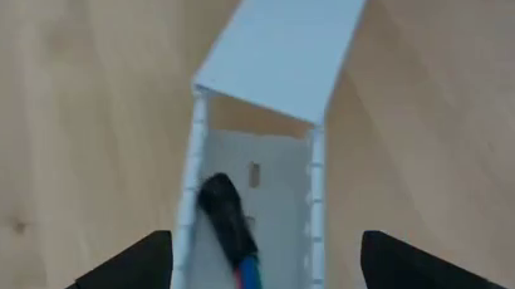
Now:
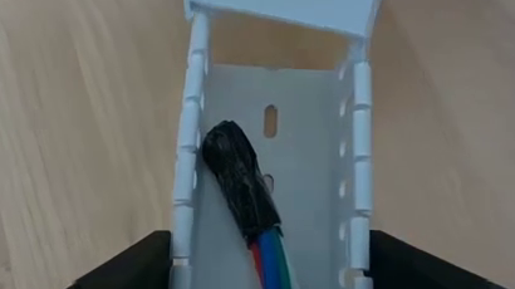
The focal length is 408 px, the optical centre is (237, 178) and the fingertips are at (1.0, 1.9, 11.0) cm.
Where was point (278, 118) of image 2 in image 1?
[260, 173]
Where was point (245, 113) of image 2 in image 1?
[235, 168]
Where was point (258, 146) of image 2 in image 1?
[243, 193]
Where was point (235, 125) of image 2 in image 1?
[225, 176]
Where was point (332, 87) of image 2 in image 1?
[301, 151]
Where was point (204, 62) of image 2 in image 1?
[204, 129]
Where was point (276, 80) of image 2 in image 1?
[259, 144]
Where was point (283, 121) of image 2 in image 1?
[264, 175]
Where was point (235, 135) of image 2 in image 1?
[225, 183]
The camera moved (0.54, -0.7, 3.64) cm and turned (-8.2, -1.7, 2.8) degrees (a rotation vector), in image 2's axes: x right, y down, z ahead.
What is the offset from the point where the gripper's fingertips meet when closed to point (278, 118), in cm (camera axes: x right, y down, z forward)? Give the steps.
Match in image 1: (260, 173)
Lens distortion: small
Corrected for the turn = (260, 173) rotated by (8.2, 1.7, -2.8) degrees = (271, 113)
Parallax in x = 271 - 278 = -7 px, too small to triangulate
Estimated depth ~ 13.8 cm
Right of the camera = (x - centre x) * depth / focal length = (278 - 237) * 13.8 / 408 = 1.4 cm
Down from the camera = (y - centre y) * depth / focal length = (118 - 178) * 13.8 / 408 = -2.0 cm
From the fingertips = (right, down, depth) - fingertips = (1.4, -2.0, 13.8) - (1.0, 1.9, 11.0) = (0.4, -3.9, 2.8) cm
Between the fingers? no
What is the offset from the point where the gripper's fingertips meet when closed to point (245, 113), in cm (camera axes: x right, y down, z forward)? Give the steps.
Match in image 1: (235, 168)
Lens distortion: small
Corrected for the turn = (235, 168) rotated by (8.2, 1.7, -2.8) degrees = (245, 109)
Parallax in y = 109 - 113 = -4 px, too small to triangulate
Estimated depth ~ 13.8 cm
Right of the camera = (x - centre x) * depth / focal length = (245 - 237) * 13.8 / 408 = 0.3 cm
Down from the camera = (y - centre y) * depth / focal length = (113 - 178) * 13.8 / 408 = -2.2 cm
From the fingertips = (right, down, depth) - fingertips = (0.3, -2.2, 13.8) - (1.0, 1.9, 11.0) = (-0.7, -4.1, 2.8) cm
Between the fingers? no
